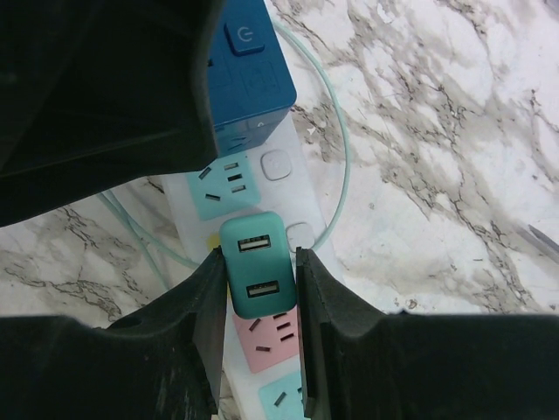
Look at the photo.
**Which is the more faraway one, point (x=93, y=152) or point (x=65, y=273)?
[A] point (x=65, y=273)
[B] point (x=93, y=152)**
[A] point (x=65, y=273)

**From where this photo was taken, how far away is point (x=169, y=267)?
[A] 41.2 cm
[B] 85.0 cm
[C] 19.9 cm
[D] 9.7 cm**
[C] 19.9 cm

**Point (x=501, y=374) or point (x=201, y=87): which one is farther away from the camera?
[A] point (x=201, y=87)
[B] point (x=501, y=374)**
[A] point (x=201, y=87)

**Not the pixel distance, the real one: how far is point (x=501, y=374) from point (x=130, y=191)?
[A] 51.2 cm
[B] 31.9 cm
[C] 82.1 cm
[D] 19.9 cm**
[D] 19.9 cm

**How much distance separates the camera from point (x=130, y=191)?
[A] 10.9 cm
[B] 19.6 cm**
[B] 19.6 cm

**Give the 3D distance separating point (x=65, y=273) and point (x=93, y=152).
[A] 13.9 cm
[B] 8.1 cm**
[A] 13.9 cm

